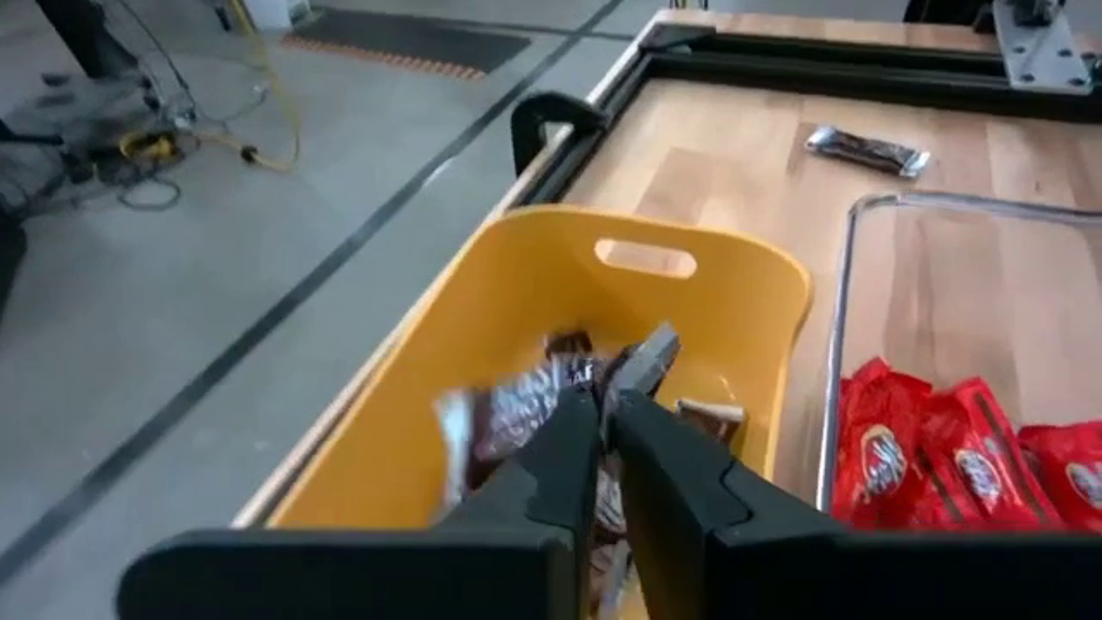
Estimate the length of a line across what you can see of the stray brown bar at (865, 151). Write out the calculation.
True span ≈ 8.0 cm
Edge pixels: (809, 135), (923, 168)
Span in pixels = sqrt((923 - 809)^2 + (168 - 135)^2) = 119 px
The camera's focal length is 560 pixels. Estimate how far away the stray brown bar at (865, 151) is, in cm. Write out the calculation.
Depth = focal length * true span / span in pixels = 560 * 8.0 / 119 = 37.6 cm
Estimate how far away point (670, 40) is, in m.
0.53
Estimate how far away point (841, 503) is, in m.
0.20
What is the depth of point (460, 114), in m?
2.41
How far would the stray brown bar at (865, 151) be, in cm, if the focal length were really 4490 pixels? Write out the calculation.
Depth = focal length * true span / span in pixels = 4490 * 8.0 / 119 = 301.8 cm
